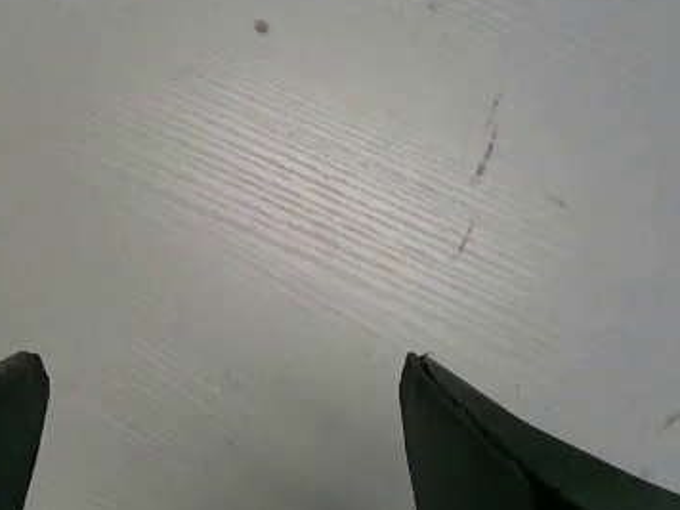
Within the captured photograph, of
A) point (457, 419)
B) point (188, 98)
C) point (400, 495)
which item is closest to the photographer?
point (457, 419)

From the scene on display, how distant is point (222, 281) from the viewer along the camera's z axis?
0.319 metres

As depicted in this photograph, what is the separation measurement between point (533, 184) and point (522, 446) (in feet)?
0.752

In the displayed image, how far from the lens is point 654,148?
1.034 feet

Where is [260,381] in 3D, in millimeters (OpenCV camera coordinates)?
(-34, 53, 313)

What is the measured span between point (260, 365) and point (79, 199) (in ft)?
0.362

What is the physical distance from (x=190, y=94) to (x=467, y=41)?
0.120 m

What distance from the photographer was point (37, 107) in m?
0.331

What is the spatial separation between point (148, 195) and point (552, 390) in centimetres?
18.8

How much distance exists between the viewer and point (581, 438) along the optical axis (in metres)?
0.305

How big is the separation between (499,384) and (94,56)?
0.227 metres

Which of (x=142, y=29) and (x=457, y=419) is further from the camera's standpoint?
(x=142, y=29)

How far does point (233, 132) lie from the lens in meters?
0.325

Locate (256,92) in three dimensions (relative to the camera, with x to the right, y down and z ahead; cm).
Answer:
(-3.7, -7.0, 32.6)

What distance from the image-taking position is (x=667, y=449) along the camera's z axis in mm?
303

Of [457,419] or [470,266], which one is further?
[470,266]

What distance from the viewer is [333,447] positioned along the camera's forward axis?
1.014 feet

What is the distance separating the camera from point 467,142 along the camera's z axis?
1.047 feet

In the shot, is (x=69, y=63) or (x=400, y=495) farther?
(x=69, y=63)

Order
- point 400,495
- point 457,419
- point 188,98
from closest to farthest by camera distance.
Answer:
point 457,419
point 400,495
point 188,98

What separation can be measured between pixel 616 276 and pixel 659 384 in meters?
0.046

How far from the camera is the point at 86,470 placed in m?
0.313

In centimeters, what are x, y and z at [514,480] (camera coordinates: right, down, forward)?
(2.0, 2.6, 8.9)
